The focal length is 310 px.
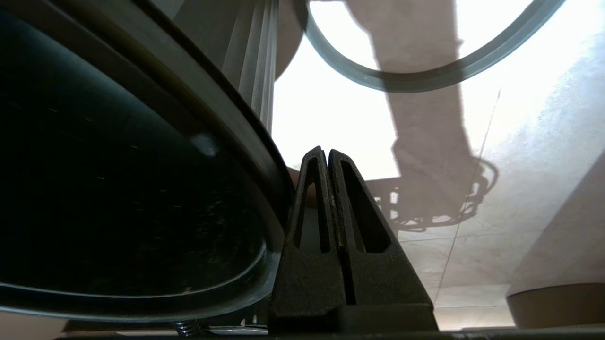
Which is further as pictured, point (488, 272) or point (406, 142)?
point (488, 272)

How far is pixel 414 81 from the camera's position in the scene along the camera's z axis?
1.194 feet

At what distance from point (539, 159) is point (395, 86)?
0.278 meters

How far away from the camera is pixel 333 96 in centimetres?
38.8

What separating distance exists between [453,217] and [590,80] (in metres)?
0.307

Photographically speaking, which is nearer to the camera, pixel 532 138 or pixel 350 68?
pixel 350 68

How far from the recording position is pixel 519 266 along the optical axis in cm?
72.1

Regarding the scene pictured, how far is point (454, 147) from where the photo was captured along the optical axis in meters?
0.447

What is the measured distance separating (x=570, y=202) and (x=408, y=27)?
472mm

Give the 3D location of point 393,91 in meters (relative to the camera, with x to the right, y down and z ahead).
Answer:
(0.111, -0.097, 0.371)

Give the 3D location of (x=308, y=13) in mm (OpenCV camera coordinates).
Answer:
(5, -161, 311)

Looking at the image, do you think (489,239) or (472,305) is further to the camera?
(472,305)

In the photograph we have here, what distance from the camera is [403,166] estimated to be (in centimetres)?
48.5

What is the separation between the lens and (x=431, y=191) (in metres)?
0.526

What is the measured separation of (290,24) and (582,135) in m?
0.430

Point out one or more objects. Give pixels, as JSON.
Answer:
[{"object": "hoop", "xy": [401, 82]}]

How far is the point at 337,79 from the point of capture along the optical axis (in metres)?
0.370

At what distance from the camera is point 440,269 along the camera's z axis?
2.458ft
